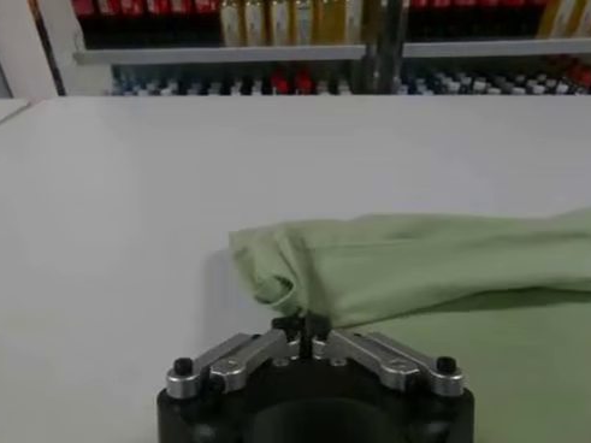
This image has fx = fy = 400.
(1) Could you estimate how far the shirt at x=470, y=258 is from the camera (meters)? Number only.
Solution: 0.286
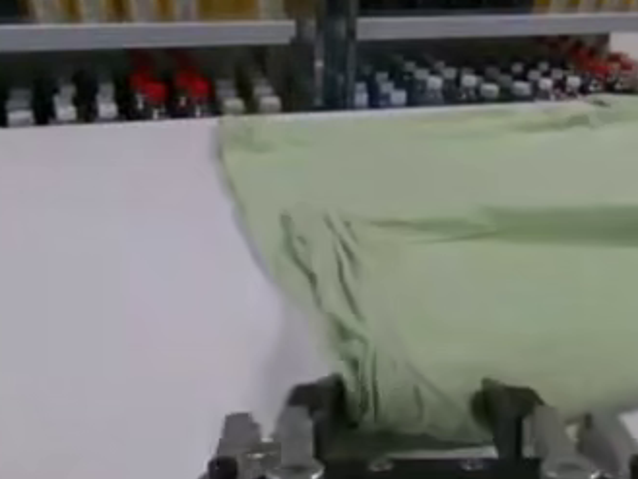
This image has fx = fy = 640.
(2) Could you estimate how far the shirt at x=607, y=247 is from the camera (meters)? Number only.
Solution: 0.332
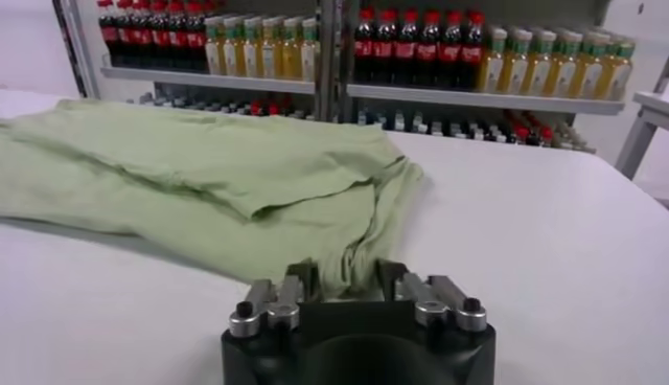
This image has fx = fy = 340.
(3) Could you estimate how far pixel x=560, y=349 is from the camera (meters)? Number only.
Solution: 0.183
